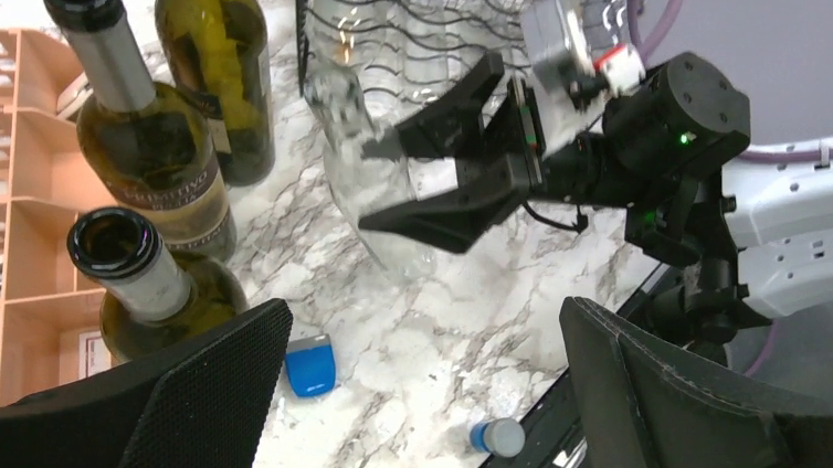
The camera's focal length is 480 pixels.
1. How far back from the lens is the dark green wine bottle at column 176, row 296?
a: 10.9 centimeters b: 22.3 centimeters c: 93.6 centimeters d: 45.7 centimeters
b: 22.3 centimeters
2. How far apart sideways are the gripper tips and the marble at column 449, row 346, and in what direction? Report lengths in centimetres.
Right by 0.9 centimeters
3. Estimate the straight-line distance from the gripper tips to the rack at column 39, row 185.
a: 72.5 centimeters b: 42.1 centimeters c: 214.6 centimeters d: 124.7 centimeters
b: 42.1 centimeters
4. gripper has to go left to reach the dark green wine bottle at column 176, row 296?
a: No b: Yes
b: Yes
5. Estimate the camera's range to the marble at column 449, row 346.
a: 24.3 centimeters b: 11.9 centimeters c: 49.7 centimeters
c: 49.7 centimeters
